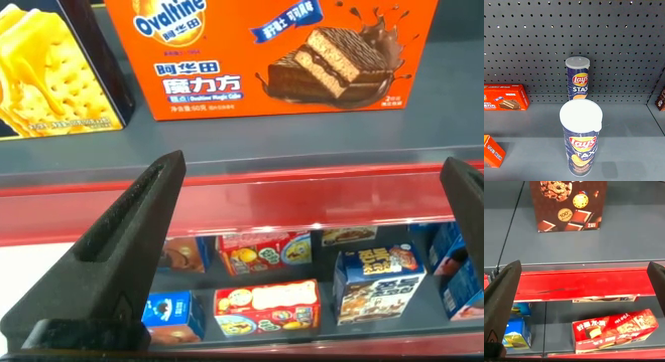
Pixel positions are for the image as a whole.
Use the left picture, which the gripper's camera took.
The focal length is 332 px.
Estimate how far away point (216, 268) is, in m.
0.59
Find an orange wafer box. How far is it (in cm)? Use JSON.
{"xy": [270, 55], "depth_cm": 19.8}
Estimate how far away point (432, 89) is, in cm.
24.9
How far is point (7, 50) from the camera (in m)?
0.18
